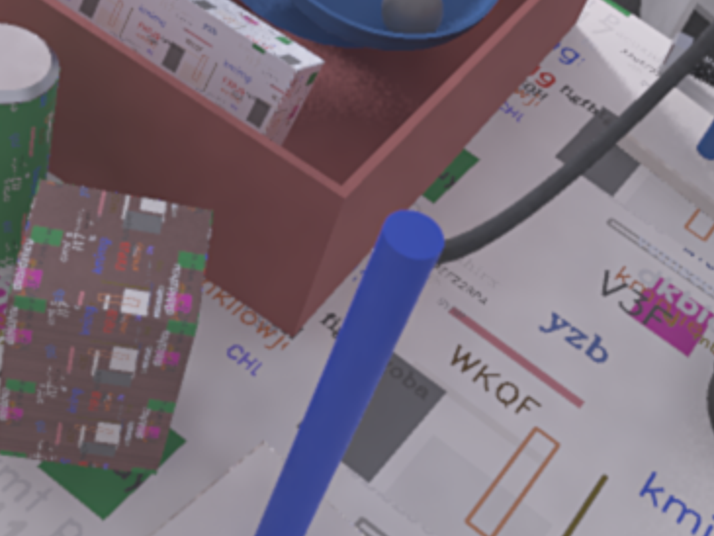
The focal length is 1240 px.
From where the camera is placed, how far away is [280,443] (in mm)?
661

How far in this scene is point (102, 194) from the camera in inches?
22.29

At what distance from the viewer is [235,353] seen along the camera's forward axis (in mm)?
689

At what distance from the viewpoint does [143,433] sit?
0.602 meters

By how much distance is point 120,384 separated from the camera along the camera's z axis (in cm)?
57.0

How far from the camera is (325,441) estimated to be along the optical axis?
511 millimetres

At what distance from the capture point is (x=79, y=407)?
0.586 meters

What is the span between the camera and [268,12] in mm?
785

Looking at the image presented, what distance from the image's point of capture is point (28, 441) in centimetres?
60.8
